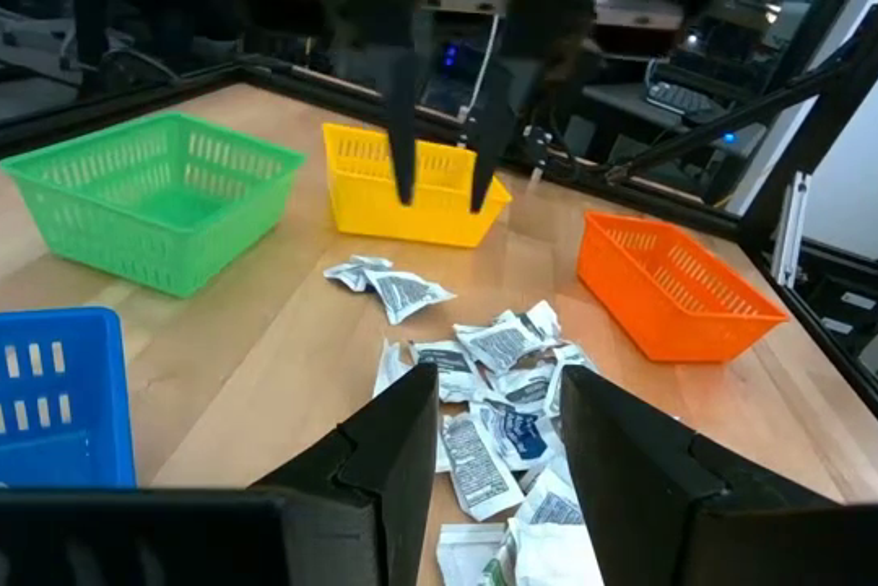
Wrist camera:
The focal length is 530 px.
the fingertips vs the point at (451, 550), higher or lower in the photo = higher
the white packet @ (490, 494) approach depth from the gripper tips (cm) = 10.1
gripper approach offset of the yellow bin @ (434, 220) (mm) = 336
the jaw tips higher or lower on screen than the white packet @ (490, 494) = higher
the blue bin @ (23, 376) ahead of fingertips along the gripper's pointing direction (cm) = 7.9
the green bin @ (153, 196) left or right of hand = left
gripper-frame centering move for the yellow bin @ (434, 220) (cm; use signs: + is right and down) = (-2.0, 3.2)
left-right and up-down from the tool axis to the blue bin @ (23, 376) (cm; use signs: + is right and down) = (-17.1, 4.0)
